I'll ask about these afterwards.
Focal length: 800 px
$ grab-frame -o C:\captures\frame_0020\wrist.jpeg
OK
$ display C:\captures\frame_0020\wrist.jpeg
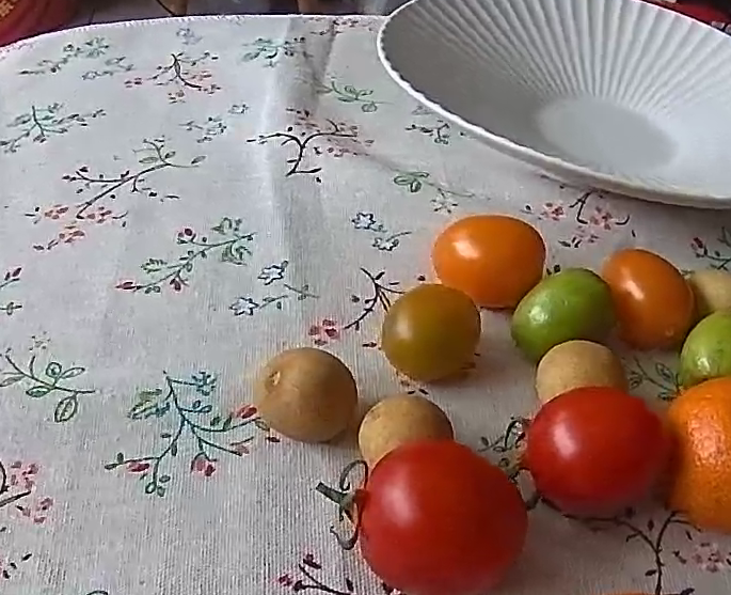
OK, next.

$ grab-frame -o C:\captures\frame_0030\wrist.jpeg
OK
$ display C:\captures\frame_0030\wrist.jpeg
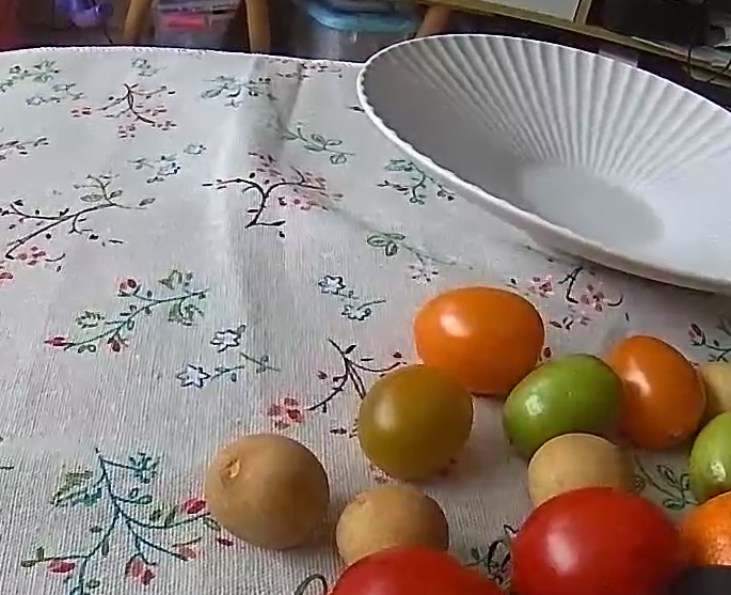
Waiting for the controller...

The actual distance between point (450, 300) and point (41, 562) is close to 130 mm.
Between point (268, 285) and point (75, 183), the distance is 100 mm.
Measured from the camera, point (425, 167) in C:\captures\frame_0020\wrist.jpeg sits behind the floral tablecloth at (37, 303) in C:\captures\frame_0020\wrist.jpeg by 68 mm.
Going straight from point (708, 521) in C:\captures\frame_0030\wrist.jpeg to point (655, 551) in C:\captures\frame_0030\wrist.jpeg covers 24 mm.
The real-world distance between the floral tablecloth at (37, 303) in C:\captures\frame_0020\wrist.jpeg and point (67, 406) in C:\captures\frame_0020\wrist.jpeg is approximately 54 mm.
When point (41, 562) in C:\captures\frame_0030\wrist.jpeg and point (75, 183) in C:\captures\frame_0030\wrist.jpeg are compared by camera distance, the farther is point (75, 183) in C:\captures\frame_0030\wrist.jpeg.
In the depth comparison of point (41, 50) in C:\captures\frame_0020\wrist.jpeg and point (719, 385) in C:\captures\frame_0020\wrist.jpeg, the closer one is point (719, 385) in C:\captures\frame_0020\wrist.jpeg.
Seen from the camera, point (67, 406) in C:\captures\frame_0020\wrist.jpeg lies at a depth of 225 mm.
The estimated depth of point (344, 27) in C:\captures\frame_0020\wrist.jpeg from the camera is 440 mm.
